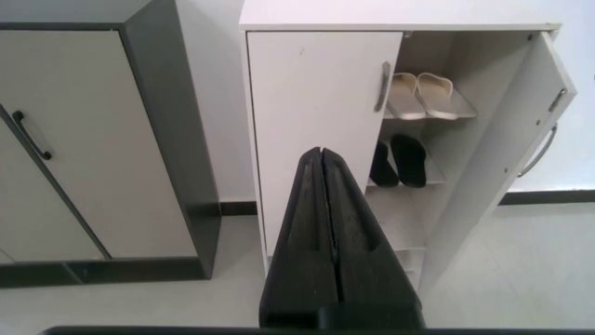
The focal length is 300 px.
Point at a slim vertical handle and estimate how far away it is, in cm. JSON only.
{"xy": [385, 64], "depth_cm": 51.5}
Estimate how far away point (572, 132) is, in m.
1.030
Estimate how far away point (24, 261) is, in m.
0.840
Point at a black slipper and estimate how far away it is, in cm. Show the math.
Position in the image: (407, 149)
Edges: (395, 161), (424, 161)
Apparent size = 424 - 395 = 29 px
Physical size ≈ 7.9 cm
Depth = focal length × physical size / apparent size = 300 × 7.9 / 29 = 81.7 cm
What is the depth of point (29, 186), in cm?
65.7
